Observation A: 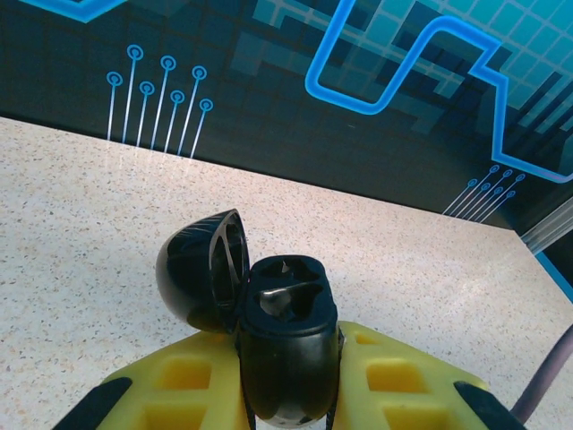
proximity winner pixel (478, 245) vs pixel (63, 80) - Pixel (63, 80)
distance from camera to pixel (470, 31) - 0.445 meters
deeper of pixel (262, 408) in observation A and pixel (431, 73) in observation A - Pixel (431, 73) in observation A
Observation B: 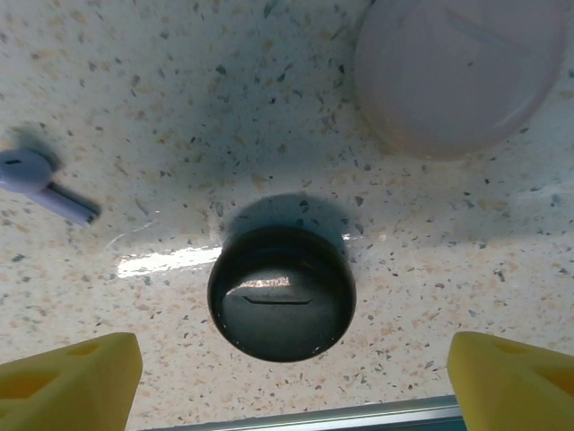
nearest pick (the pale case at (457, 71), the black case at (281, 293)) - The pale case
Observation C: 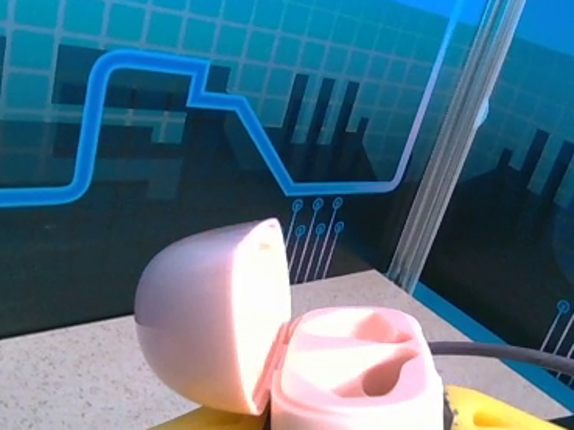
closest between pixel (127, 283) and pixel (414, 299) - Pixel (127, 283)
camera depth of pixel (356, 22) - 0.712 meters
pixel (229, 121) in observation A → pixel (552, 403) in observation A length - 0.571 meters
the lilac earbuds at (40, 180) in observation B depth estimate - 0.107 meters
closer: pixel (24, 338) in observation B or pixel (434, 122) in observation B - Pixel (434, 122) in observation B
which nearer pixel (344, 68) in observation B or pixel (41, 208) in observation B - Pixel (344, 68) in observation B
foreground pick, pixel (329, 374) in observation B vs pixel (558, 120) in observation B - Pixel (558, 120) in observation B
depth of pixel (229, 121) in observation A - 0.480 meters
